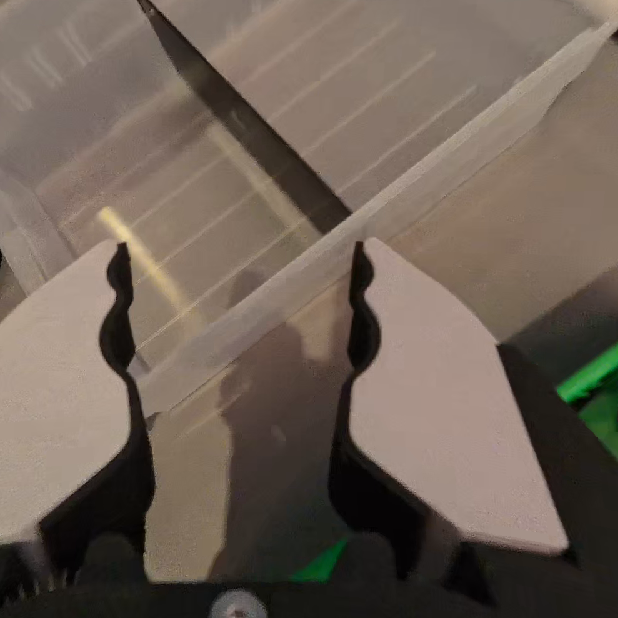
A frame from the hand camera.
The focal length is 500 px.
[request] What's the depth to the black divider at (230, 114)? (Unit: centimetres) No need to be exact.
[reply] Approximately 32 centimetres
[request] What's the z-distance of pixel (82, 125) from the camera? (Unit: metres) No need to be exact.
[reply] Approximately 0.31 metres
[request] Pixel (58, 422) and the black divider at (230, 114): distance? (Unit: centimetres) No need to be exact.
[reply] Approximately 29 centimetres
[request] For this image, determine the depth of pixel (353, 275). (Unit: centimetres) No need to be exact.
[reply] Approximately 12 centimetres
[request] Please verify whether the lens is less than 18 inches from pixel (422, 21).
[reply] Yes
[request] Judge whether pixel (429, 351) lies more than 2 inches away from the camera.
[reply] Yes
